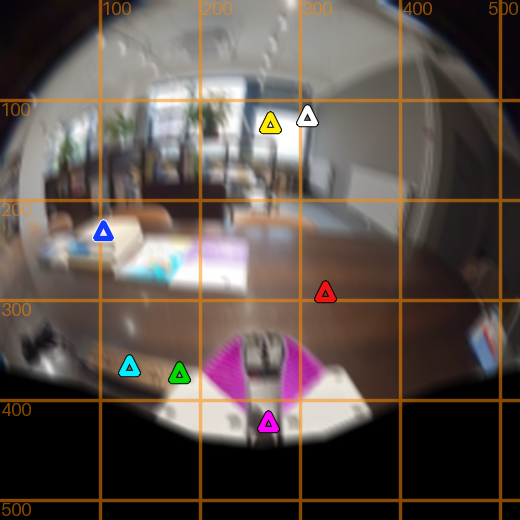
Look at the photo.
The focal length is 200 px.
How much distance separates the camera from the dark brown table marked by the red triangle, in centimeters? 51.3
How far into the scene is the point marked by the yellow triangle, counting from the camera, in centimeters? 501.4
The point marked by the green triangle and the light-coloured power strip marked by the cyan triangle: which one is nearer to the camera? light-coloured power strip marked by the cyan triangle
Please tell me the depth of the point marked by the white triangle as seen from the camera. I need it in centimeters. 488.9
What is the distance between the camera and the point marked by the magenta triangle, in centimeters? 22.1
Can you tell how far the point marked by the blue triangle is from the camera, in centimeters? 52.3
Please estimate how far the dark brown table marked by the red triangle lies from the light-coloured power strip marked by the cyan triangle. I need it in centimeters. 47.9
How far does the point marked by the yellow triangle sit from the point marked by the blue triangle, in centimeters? 605.4
